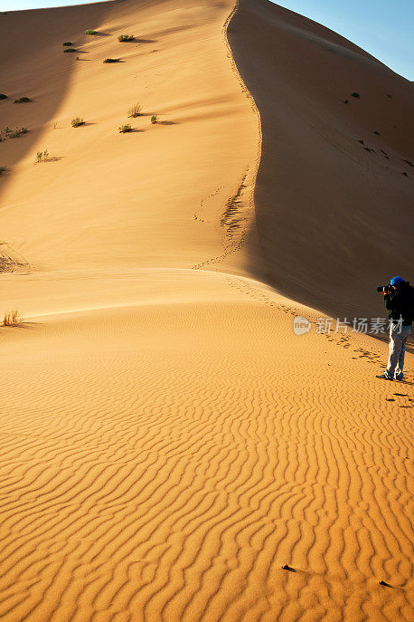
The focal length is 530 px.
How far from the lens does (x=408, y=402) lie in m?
7.30

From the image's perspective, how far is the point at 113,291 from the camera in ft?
46.4

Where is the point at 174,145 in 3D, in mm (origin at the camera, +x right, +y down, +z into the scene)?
(-1536, -7658, 24623)

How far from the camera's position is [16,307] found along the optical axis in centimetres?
1345

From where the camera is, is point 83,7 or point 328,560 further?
point 83,7

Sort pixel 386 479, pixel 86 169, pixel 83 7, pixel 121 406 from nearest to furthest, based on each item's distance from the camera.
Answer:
pixel 386 479, pixel 121 406, pixel 86 169, pixel 83 7

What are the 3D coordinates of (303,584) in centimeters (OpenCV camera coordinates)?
(61, 173, 330)

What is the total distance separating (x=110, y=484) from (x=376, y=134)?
129 feet

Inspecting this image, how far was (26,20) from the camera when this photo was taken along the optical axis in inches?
2243

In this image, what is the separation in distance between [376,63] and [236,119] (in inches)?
1428

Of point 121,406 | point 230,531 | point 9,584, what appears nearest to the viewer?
point 9,584

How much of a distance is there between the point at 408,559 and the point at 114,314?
8.79 m

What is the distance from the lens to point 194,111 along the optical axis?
28034mm

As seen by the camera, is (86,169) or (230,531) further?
(86,169)

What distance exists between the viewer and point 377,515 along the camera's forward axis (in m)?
4.22

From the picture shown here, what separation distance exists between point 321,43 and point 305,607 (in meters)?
55.9

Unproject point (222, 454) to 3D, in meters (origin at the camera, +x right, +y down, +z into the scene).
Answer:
(0.15, 1.39, 5.09)

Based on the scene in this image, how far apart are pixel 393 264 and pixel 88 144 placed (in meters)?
16.2

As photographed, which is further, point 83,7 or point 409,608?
point 83,7

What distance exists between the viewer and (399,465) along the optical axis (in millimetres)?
5170

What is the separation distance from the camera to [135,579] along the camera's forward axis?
10.6 ft

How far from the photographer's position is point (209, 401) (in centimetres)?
657

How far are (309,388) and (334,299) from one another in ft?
35.5
